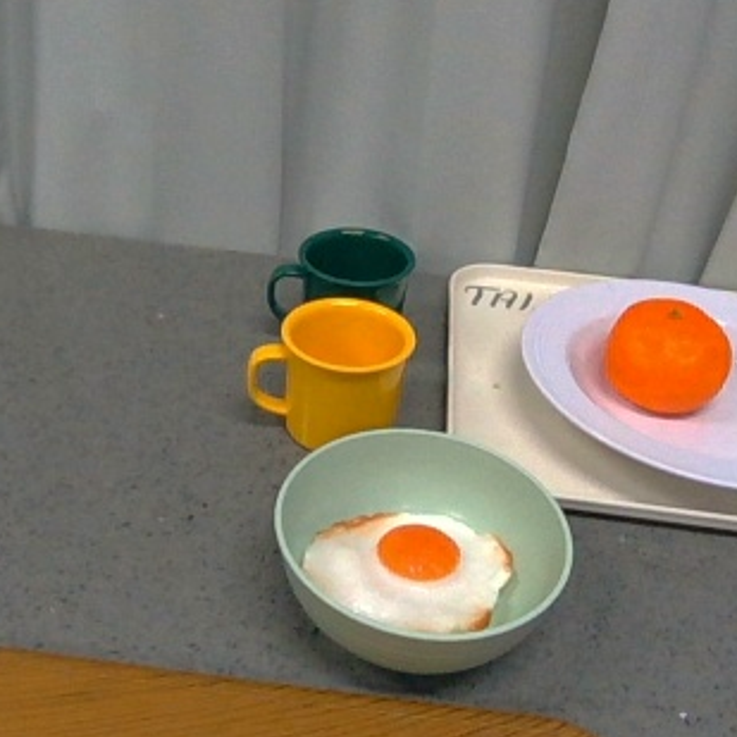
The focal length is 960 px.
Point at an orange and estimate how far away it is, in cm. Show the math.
Pixel: (666, 347)
Edge pixels: (614, 329), (723, 383)
Size in the image = √((723 - 614)² + (383 - 329)²) = 122 px
Actual size ≈ 7.2 cm
Distance from the camera = focal length · actual size / size in the image = 960 · 7.2 / 122 = 56.7 cm
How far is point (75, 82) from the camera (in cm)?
72.0
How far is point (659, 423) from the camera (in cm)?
60.0
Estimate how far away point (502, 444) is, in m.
0.58
